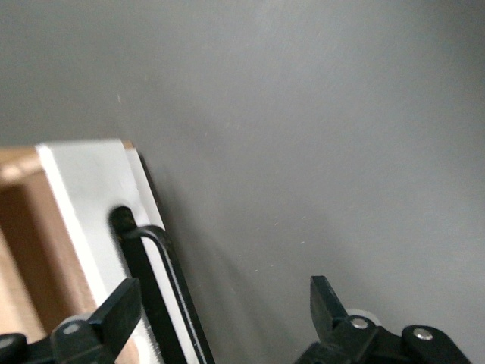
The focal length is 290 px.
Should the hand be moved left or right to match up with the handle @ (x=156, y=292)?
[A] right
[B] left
[B]
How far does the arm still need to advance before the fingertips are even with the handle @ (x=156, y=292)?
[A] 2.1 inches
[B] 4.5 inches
[A]
